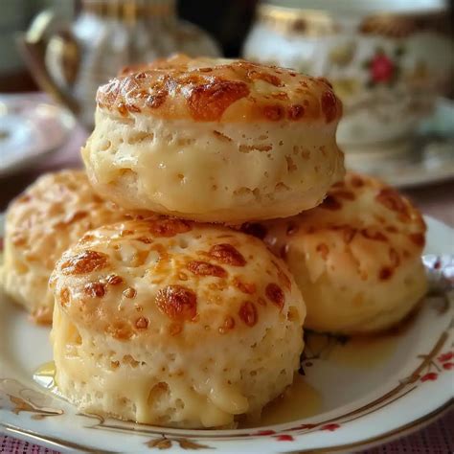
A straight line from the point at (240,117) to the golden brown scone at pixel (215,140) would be 0.009 m long.
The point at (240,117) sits 0.277 m from the camera.
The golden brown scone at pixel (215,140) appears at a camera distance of 0.280 m.
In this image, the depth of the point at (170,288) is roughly 0.270 m.
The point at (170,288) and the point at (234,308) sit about 0.016 m from each other.
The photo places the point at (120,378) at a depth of 0.268 m.
